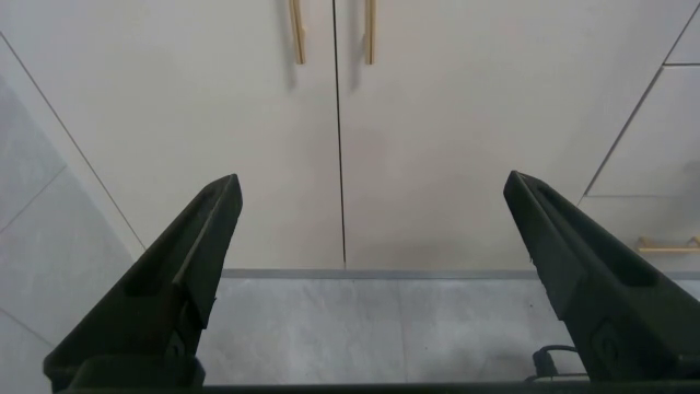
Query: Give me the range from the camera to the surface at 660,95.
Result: 474 mm
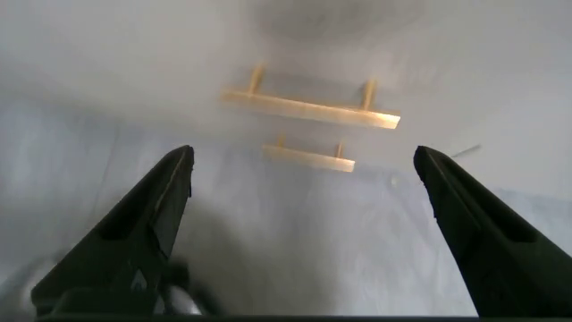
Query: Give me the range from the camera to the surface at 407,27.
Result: 184 mm
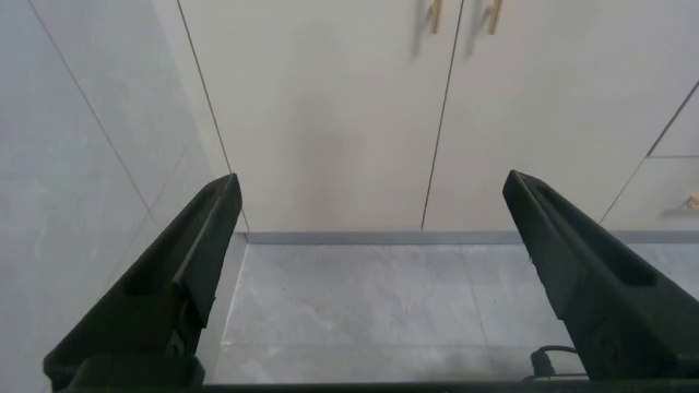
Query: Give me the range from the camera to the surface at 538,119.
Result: 636 mm
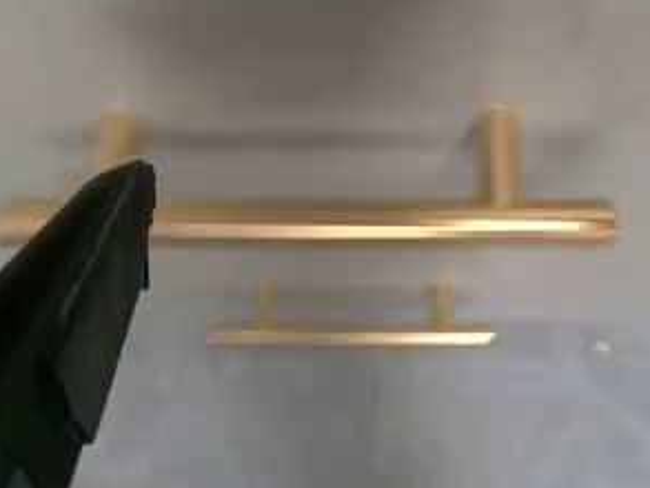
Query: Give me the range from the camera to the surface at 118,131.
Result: 216 mm
